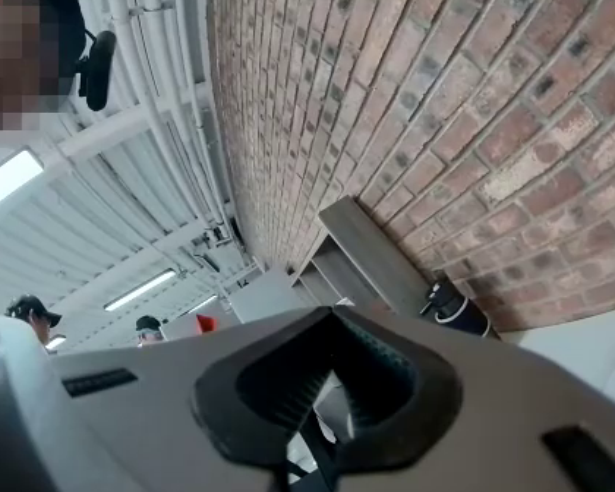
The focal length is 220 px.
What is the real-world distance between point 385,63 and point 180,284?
186.08 inches

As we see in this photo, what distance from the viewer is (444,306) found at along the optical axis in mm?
421

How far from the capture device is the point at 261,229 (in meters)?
2.09

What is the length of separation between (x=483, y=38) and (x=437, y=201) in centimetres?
31.6

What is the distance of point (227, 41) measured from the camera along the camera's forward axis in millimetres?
710

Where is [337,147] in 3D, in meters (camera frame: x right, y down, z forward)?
(0.082, -0.274, 0.573)

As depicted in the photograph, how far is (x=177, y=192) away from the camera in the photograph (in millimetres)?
2429

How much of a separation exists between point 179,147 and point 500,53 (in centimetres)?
192.1

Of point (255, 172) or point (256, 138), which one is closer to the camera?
point (256, 138)

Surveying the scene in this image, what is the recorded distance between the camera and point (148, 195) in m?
2.17

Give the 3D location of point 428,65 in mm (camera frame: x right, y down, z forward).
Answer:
(197, -291, 255)

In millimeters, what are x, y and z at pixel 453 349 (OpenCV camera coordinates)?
(49, 38, 66)

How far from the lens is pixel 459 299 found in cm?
41.3

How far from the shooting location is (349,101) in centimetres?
44.0

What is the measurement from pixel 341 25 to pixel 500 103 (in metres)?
0.35

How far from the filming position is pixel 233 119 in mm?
1156

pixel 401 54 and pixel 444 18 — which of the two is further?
pixel 401 54

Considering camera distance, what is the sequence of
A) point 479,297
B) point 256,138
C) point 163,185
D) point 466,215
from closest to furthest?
point 466,215
point 479,297
point 256,138
point 163,185

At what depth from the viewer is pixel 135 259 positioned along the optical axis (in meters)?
2.94

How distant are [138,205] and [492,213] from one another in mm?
2956

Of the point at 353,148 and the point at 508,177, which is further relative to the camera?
the point at 353,148

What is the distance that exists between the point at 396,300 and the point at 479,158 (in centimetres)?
38.4

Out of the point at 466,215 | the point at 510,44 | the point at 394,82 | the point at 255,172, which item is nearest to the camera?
the point at 510,44
